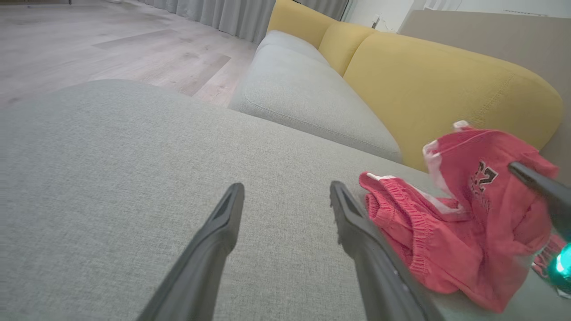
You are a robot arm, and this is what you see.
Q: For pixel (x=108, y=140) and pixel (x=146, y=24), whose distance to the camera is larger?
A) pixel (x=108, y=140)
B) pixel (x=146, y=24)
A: B
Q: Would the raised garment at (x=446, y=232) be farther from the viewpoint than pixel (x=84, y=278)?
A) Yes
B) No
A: A
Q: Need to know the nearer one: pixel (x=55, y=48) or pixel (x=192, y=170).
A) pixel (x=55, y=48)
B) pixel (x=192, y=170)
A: B
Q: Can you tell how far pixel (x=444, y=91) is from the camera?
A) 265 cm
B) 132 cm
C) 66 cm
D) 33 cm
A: C
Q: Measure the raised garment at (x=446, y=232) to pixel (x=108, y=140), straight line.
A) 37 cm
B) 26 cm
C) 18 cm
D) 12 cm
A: A
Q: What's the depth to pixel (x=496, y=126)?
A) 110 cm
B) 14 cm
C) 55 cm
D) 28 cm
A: C
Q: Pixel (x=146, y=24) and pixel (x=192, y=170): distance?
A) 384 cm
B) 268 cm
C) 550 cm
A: B
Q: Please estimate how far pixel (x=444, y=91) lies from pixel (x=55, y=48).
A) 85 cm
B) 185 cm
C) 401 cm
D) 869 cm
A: B
